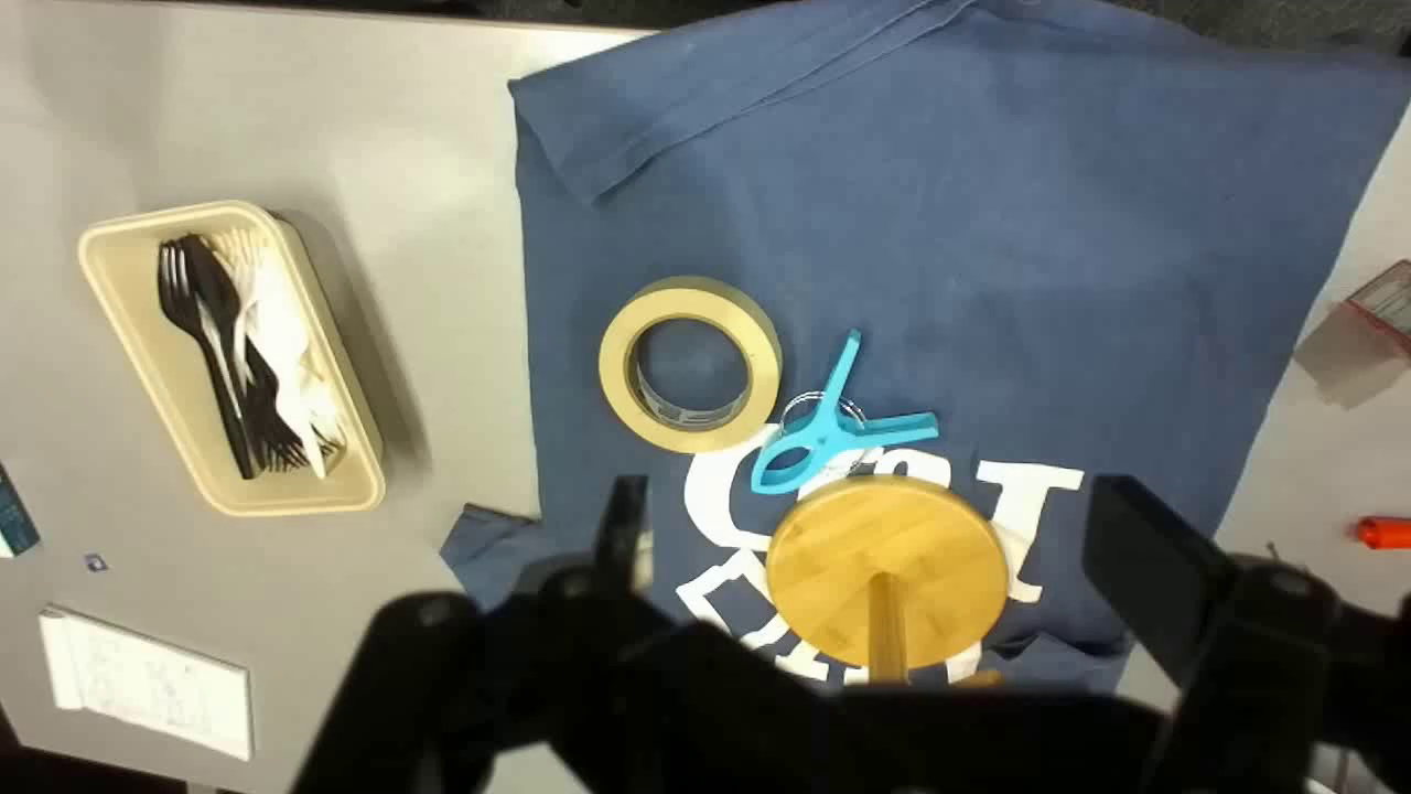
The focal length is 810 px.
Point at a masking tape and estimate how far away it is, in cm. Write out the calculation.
Pixel: (698, 299)
Edges: (599, 365), (781, 365)
Apparent size = 781 - 599 = 182 px
Actual size ≈ 11.6 cm
Depth = focal length · actual size / apparent size = 810 · 11.6 / 182 = 51.6 cm
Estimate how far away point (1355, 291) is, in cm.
43.1
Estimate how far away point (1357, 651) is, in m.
0.111
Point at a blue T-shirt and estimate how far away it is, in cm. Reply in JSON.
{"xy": [1031, 185], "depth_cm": 43.6}
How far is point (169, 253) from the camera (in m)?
0.530
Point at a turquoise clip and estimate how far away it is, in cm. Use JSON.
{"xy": [825, 433], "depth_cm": 50.1}
